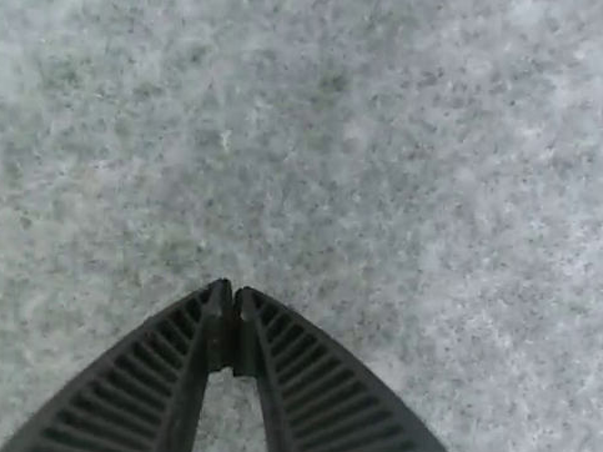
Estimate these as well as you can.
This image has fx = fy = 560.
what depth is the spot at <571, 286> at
6.0 in
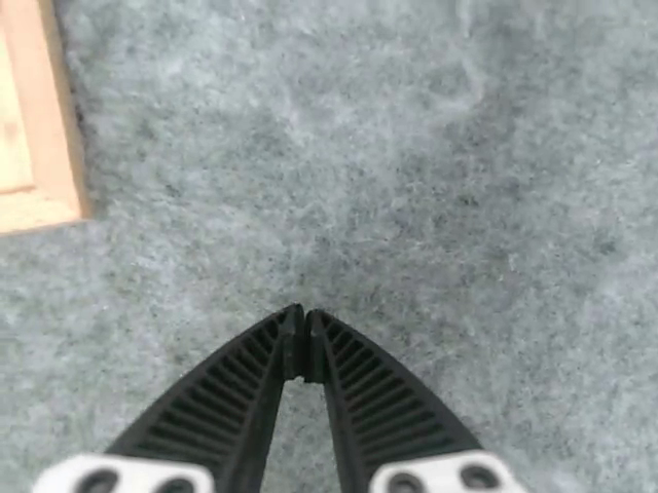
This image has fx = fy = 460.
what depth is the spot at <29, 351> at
5.0 in
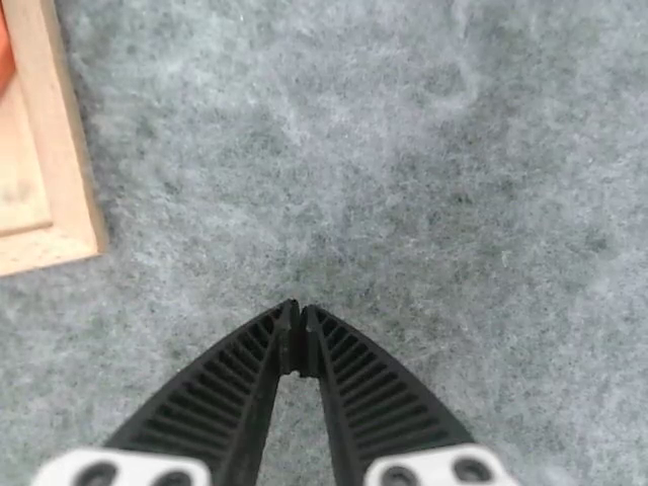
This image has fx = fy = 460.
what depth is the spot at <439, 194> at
5.6 in
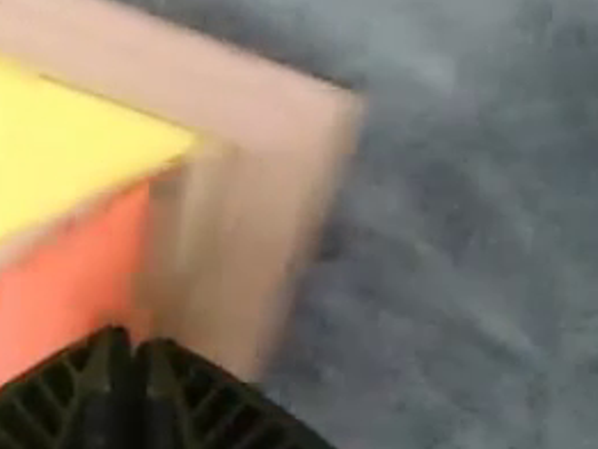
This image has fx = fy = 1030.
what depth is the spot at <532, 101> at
5.2 in
